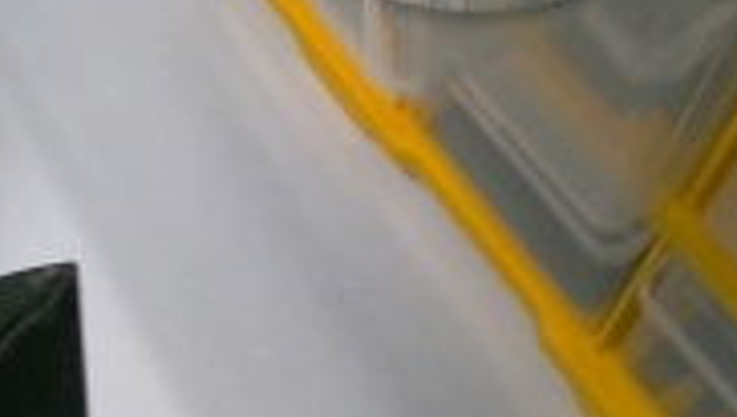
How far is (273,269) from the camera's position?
342 millimetres

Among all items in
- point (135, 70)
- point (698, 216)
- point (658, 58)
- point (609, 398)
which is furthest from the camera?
point (135, 70)

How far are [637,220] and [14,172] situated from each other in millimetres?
261

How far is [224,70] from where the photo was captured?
390mm

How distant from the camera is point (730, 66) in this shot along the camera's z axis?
16.5 centimetres

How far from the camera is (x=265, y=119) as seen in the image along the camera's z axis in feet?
1.237

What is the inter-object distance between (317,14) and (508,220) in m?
0.124

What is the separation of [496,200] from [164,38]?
177 mm

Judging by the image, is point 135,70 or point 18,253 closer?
point 18,253

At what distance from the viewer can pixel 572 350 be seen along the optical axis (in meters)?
0.301

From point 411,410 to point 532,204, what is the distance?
0.086m

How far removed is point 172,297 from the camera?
13.26 inches

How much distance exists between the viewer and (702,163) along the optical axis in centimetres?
20.1

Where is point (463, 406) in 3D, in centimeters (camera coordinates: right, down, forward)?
(3.4, 7.1, 31.5)

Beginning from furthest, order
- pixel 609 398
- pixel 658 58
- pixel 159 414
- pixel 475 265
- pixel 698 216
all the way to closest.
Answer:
1. pixel 475 265
2. pixel 159 414
3. pixel 609 398
4. pixel 698 216
5. pixel 658 58

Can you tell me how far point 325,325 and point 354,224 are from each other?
44mm

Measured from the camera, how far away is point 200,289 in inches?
13.33

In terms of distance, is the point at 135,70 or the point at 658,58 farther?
the point at 135,70

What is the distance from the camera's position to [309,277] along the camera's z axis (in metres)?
0.340

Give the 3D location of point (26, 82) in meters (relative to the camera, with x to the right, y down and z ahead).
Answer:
(-0.151, -0.055, 0.389)

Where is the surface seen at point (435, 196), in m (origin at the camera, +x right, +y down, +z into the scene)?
(0.027, -0.005, 0.357)

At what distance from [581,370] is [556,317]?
2.0 centimetres
